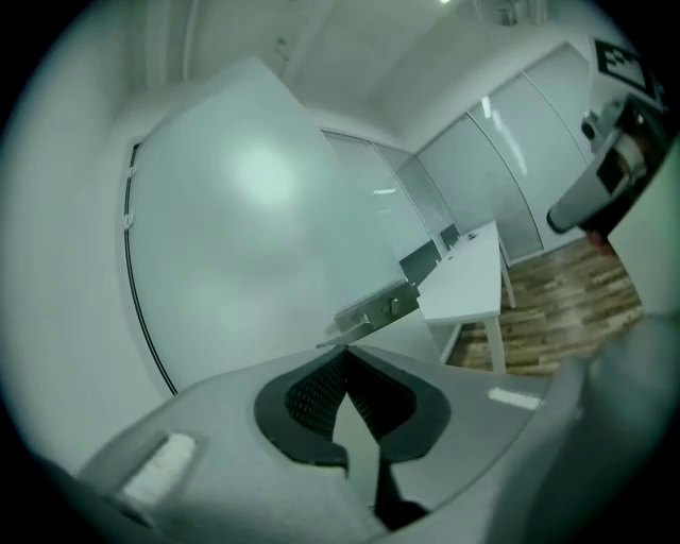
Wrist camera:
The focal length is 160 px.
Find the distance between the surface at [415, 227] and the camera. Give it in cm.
145.4 centimetres

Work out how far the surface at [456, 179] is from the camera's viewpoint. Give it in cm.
205.5 centimetres

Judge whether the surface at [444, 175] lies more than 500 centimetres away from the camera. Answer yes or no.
no

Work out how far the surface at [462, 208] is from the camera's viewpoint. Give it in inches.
84.0 inches

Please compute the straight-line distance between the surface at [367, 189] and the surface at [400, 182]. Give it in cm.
65.3 centimetres

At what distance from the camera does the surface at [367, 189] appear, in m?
1.204 metres

